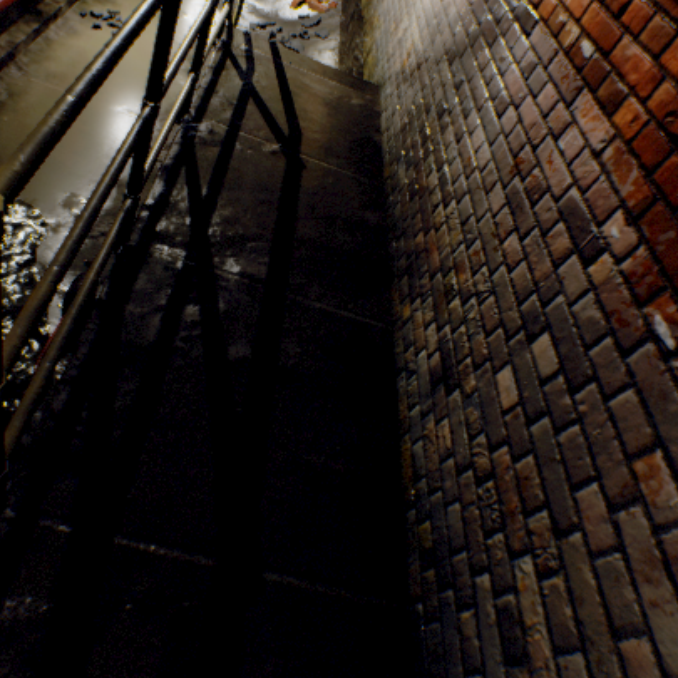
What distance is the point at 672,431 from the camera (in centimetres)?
127

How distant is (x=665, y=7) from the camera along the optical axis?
154cm

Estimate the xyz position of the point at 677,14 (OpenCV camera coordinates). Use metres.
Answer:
(0.92, -0.90, 1.49)

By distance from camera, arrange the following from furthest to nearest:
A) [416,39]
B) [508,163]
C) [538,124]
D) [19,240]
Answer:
[416,39] > [19,240] > [508,163] > [538,124]

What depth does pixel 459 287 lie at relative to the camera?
2280mm

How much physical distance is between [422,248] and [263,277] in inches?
32.0

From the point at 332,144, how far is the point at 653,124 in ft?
8.04

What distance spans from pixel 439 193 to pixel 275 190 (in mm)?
959

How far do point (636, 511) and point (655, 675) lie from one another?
29 centimetres

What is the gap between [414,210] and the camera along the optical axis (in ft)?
9.74

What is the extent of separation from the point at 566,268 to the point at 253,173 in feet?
6.50

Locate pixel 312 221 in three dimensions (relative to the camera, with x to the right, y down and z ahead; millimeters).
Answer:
(-164, -693, 3040)

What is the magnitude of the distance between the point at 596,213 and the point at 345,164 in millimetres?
2207

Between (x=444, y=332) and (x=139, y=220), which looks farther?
(x=139, y=220)

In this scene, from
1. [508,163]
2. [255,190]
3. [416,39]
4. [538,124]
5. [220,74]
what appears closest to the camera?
[538,124]

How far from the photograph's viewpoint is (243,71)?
375 cm

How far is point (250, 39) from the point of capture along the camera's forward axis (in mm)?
4107

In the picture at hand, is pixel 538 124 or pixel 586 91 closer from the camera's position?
pixel 586 91

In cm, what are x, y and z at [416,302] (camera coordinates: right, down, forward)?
(35, -20, 263)

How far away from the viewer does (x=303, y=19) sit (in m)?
6.66

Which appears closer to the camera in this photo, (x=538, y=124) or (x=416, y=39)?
(x=538, y=124)

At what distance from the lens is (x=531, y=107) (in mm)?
2103

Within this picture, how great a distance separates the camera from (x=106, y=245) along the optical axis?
6.44 ft
